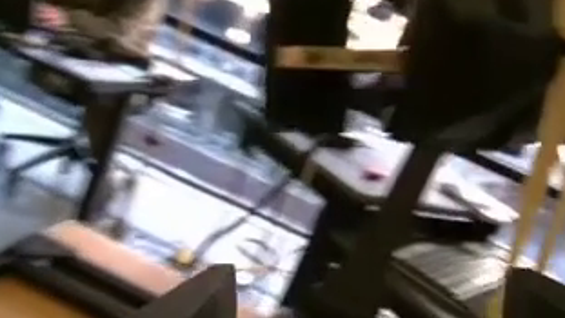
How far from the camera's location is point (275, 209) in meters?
3.267

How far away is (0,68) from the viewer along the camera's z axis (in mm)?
3488

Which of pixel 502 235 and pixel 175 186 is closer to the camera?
pixel 502 235

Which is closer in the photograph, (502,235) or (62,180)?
(502,235)

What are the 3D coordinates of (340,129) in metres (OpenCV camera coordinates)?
(0.026, -0.013, 0.261)

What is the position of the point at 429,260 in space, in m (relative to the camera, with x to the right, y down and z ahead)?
(0.259, 0.179, 1.012)

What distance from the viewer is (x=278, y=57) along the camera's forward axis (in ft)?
0.807

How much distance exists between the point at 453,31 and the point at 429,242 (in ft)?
3.093

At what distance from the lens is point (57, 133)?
10.769 ft

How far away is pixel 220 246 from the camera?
282.5 cm

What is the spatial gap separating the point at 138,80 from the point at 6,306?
5.057ft

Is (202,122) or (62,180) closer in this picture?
(62,180)

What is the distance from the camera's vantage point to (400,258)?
967 mm

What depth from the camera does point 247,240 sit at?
9.777ft

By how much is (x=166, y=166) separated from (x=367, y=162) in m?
2.329

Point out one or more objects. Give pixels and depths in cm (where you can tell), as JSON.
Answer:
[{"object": "cable", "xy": [558, 129]}, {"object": "desk", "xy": [99, 73], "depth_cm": 194.3}]

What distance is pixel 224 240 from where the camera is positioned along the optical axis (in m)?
2.882

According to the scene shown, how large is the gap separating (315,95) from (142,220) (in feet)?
8.486
